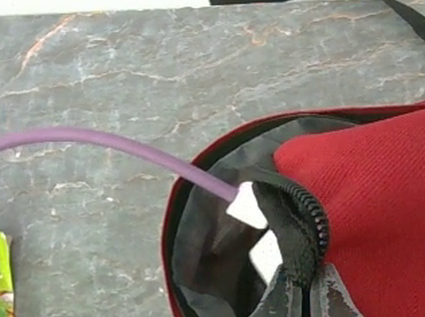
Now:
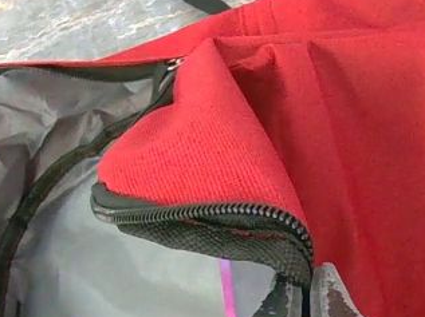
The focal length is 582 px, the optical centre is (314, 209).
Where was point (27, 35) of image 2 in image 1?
[276, 72]
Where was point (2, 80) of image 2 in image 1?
[295, 124]
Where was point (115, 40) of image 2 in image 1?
[363, 90]
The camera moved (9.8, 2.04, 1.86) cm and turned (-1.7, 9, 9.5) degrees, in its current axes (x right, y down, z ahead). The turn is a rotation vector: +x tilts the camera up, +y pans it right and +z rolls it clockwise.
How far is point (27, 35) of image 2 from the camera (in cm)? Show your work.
Same point in image 1: (276, 72)
Lens distortion: small
Without the rotation = (276, 72) rotated by (1.7, -9, -9.5) degrees = (158, 66)
Disparity in x = 158 - 27 = 131 px
Pixels from centre = 158 - 314 = -156 px
Depth = (focal length * move right - pixels from centre * move ahead) / disparity = (582 * 9.8 - (-156) * 1.86) / 131 = (5703.6 - (-290.16)) / 131 = 5993.76 / 131 = 45.8 cm
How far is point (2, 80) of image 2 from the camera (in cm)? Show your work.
Same point in image 1: (295, 124)
Lens distortion: small
Without the rotation = (295, 124) rotated by (1.7, -9, -9.5) degrees = (187, 117)
Disparity in x = 187 - 2 = 185 px
Pixels from centre = 187 - 314 = -127 px
Depth = (focal length * move right - pixels from centre * move ahead) / disparity = (582 * 9.8 - (-127) * 1.86) / 185 = (5703.6 - (-236.22)) / 185 = 5939.82 / 185 = 32.1 cm
